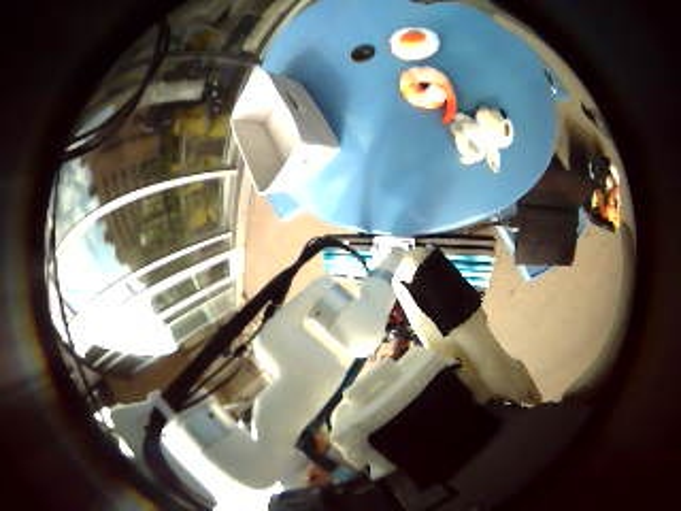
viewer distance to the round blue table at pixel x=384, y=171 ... 14.8 in
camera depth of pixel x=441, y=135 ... 10.5 in
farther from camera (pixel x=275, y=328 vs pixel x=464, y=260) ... Pixel x=464, y=260
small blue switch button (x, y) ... Can't see any small blue switch button
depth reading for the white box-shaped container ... 18.9 in
